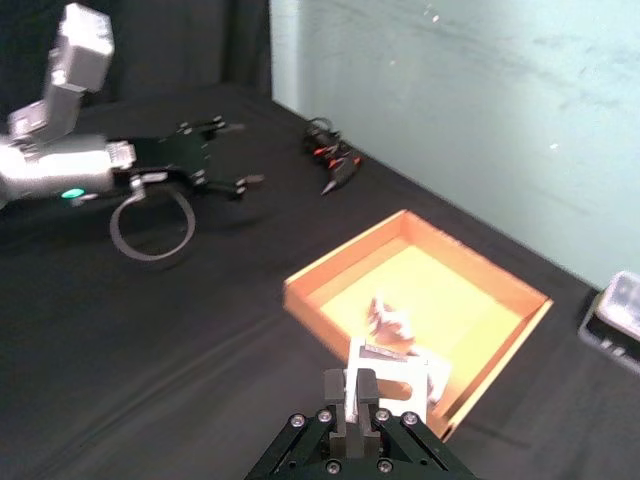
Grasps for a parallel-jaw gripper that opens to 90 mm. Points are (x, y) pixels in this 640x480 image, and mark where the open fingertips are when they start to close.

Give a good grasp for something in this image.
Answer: [[377, 292], [389, 353]]

